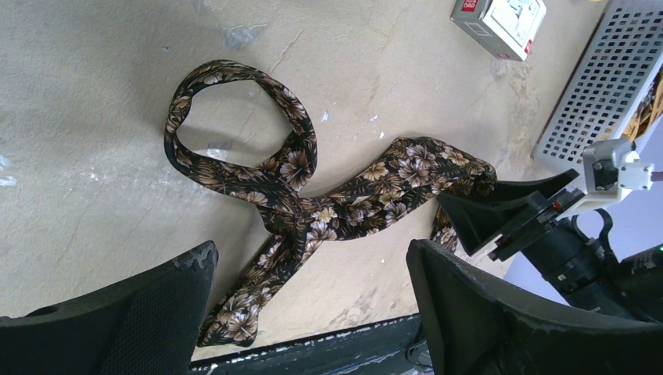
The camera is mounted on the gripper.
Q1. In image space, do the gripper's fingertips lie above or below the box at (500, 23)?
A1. In the camera image, the gripper's fingertips are below the box at (500, 23).

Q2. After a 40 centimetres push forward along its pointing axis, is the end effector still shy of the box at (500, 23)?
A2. No

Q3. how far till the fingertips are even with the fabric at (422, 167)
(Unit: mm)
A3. 141 millimetres forward.

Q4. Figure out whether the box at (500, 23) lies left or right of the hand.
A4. Right, I think.

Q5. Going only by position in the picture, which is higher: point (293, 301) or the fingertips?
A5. The fingertips are higher in the picture.

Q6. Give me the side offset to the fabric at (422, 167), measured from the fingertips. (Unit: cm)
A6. Best guess: 8.6 centimetres right.

